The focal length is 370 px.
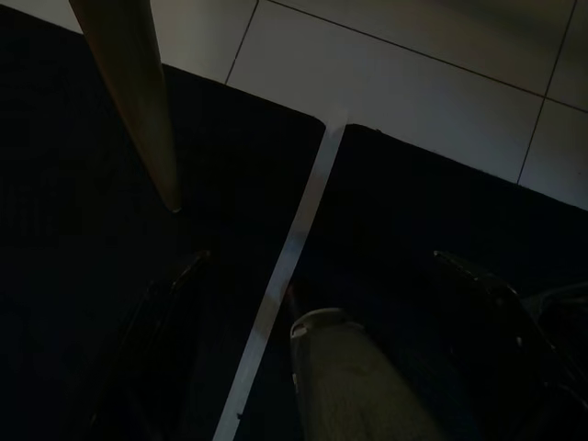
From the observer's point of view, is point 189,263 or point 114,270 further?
point 114,270

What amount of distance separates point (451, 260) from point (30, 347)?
1.974 feet

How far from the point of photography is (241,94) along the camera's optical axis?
55.6 cm

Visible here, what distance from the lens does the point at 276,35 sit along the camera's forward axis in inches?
22.47

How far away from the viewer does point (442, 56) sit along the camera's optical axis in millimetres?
586

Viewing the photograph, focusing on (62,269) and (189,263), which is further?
(62,269)

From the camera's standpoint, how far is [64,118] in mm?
528

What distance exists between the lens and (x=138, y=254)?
52.5cm

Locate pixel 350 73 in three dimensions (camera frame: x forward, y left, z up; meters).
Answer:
(0.571, -0.087, 0.230)

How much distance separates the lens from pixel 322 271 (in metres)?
0.544

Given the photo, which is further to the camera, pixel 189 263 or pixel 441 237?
pixel 441 237

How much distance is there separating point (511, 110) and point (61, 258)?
0.717 meters

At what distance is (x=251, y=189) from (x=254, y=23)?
0.262 metres

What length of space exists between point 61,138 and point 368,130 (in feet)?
1.476

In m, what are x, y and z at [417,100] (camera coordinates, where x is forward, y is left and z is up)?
(0.574, -0.192, 0.188)

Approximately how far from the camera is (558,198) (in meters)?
0.576

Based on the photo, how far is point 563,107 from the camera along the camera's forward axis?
1.948 feet

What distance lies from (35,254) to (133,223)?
0.465ft

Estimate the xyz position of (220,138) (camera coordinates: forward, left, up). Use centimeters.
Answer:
(54.7, 11.0, 12.3)

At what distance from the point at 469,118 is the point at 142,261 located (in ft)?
1.771

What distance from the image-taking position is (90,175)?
20.70 inches
